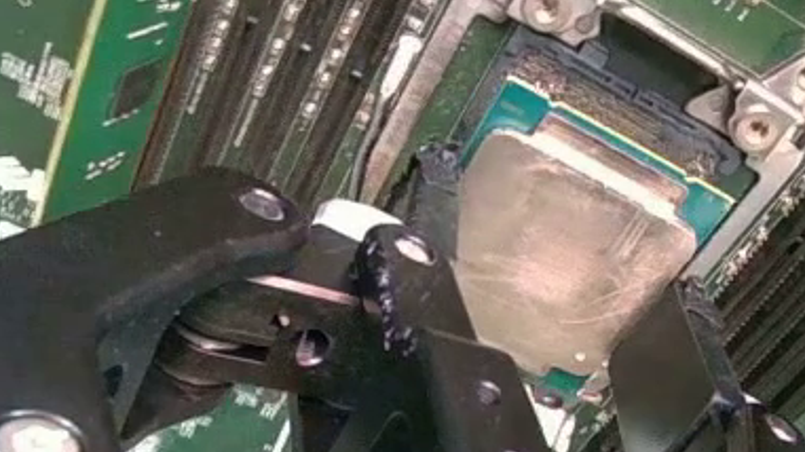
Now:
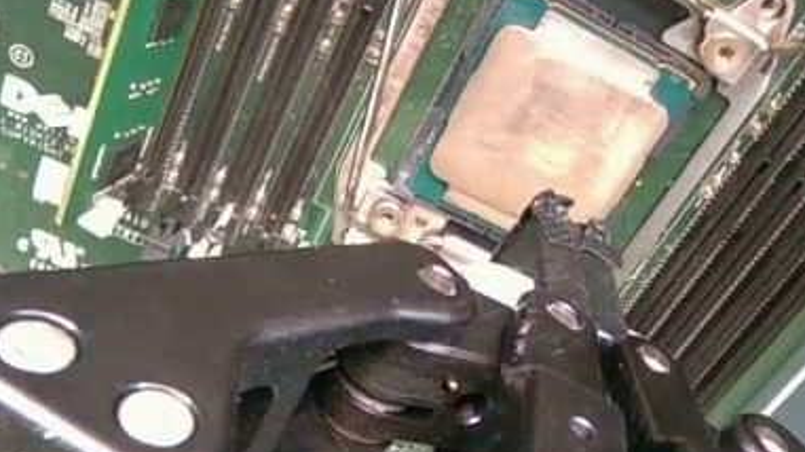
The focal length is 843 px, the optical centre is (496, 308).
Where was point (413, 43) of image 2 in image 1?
[407, 109]
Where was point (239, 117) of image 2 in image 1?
hidden
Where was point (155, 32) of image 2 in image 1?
[114, 107]
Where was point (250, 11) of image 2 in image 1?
[224, 75]
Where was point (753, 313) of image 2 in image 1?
[775, 391]
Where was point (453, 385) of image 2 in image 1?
moved
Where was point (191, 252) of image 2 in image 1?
hidden
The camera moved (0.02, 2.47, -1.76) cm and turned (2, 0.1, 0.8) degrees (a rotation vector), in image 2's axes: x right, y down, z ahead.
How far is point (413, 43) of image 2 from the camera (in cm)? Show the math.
Match in image 1: (407, 109)
Lens distortion: small
Corrected for the turn = (407, 109) rotated by (-2, -0.1, -0.8) degrees = (404, 141)
Disparity in y = 141 - 43 = 98 px
Pixels from centre = 141 - 308 = -167 px
Depth = (focal length * move down - pixels from centre * move ahead) / disparity = (843 * 2.47 - (-167) * (-1.76)) / 98 = (2082.21 - 293.92) / 98 = 1788.29 / 98 = 18.2 cm
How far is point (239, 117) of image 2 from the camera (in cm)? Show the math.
Match in image 1: hidden, so can't triangulate
Estimated depth ~ 18.8 cm
